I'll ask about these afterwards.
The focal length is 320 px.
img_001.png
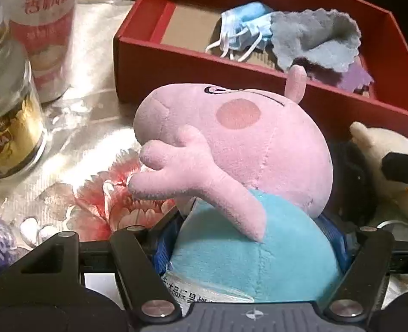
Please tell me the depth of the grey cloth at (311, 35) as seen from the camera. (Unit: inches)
approx. 12.5 in

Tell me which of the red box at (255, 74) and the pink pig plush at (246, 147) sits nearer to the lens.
the pink pig plush

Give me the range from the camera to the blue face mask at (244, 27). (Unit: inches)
approx. 11.9 in

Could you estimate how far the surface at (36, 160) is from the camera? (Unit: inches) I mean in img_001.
approx. 8.7 in

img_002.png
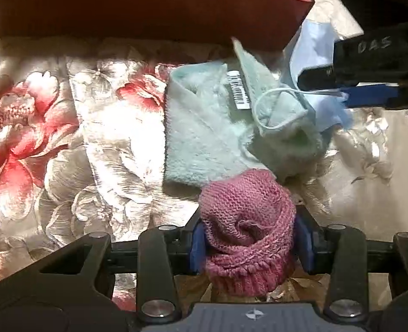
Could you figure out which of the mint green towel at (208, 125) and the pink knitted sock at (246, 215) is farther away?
the mint green towel

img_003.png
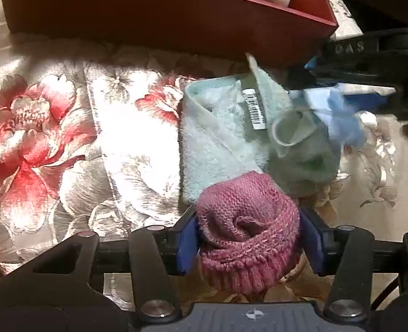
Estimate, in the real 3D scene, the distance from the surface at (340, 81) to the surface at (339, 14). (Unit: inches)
approx. 9.5 in

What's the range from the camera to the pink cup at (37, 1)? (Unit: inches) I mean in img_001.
approx. 6.4 in

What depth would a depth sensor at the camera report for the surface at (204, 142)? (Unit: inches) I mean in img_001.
approx. 4.4 in

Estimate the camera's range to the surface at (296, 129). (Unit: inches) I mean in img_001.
approx. 4.8 in

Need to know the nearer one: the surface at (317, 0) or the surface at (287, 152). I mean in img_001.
the surface at (287, 152)

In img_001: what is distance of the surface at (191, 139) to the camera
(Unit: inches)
approx. 4.3 in

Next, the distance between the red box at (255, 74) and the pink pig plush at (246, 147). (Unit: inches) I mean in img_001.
approx. 4.9 in

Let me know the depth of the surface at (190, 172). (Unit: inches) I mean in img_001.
approx. 3.8 in

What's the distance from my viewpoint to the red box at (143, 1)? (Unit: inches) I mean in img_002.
approx. 8.9 in

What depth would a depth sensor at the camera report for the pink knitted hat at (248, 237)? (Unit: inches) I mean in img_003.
approx. 4.9 in

